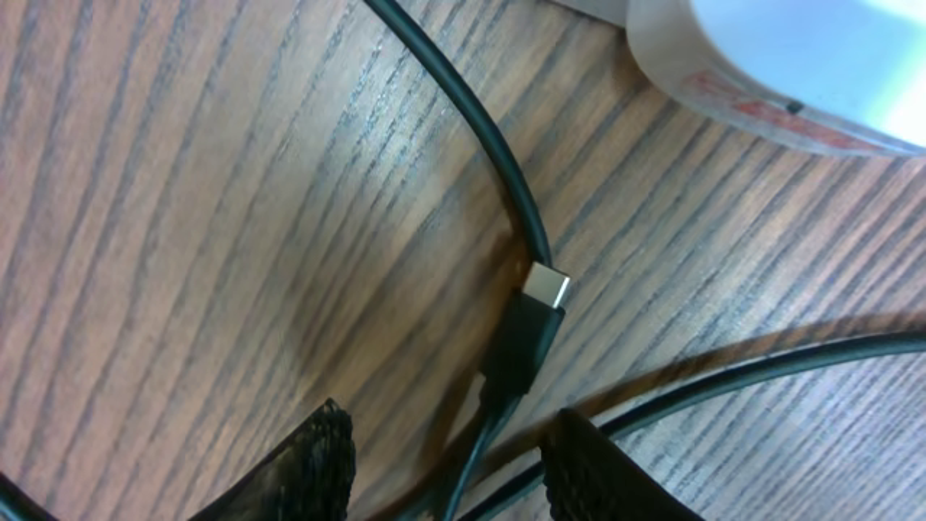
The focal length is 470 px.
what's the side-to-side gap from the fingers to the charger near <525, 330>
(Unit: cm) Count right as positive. 1.4
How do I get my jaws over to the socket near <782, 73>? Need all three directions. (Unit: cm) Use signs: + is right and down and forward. 3.6, -6.8, -1.6
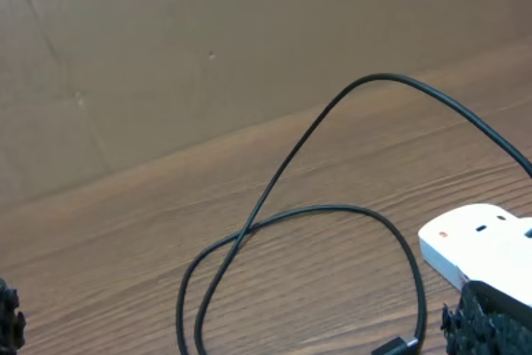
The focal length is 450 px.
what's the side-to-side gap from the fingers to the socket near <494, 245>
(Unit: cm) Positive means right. 14.5
